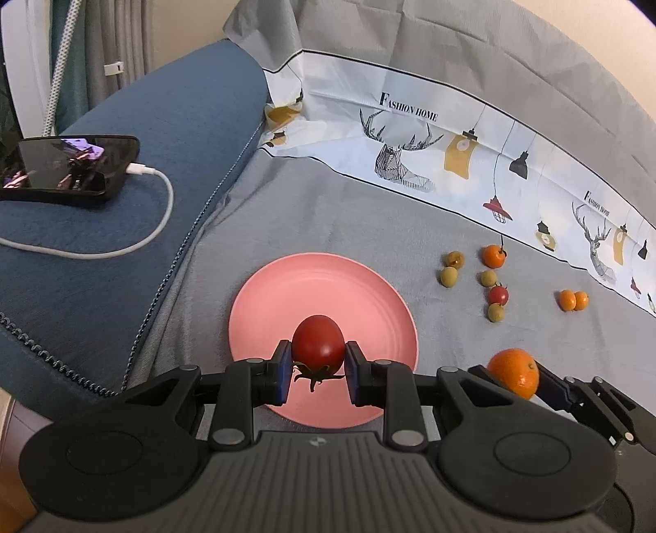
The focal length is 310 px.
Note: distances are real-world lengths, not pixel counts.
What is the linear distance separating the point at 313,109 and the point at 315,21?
0.626 ft

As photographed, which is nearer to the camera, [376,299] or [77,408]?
[77,408]

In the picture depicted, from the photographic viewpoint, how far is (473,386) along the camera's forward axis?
84mm

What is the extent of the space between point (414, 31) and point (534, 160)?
404mm

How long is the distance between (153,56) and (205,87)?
652 mm

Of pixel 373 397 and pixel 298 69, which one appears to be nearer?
pixel 373 397

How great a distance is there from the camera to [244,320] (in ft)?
0.974

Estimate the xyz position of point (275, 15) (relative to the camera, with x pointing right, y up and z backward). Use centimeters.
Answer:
(-8.5, 48.4, -41.3)

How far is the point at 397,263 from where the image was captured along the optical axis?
414mm

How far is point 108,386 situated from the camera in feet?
0.600

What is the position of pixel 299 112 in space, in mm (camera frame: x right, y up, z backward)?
(-42, 324, -554)

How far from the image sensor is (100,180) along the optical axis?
175 millimetres

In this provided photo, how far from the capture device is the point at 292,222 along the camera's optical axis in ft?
1.336

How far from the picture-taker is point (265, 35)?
0.444m

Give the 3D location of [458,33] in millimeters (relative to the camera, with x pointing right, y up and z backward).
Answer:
(266, 465, -404)

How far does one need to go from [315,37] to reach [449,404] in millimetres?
610

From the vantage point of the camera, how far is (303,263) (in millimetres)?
353

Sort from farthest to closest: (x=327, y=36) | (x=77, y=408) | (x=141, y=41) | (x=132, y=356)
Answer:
(x=141, y=41) > (x=327, y=36) > (x=132, y=356) > (x=77, y=408)

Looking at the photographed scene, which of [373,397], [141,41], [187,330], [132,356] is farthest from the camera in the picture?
[141,41]

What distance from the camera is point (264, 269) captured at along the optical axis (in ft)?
1.076

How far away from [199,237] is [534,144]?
28.17 inches

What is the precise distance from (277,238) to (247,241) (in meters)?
0.039

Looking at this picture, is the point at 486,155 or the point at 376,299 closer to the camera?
the point at 376,299
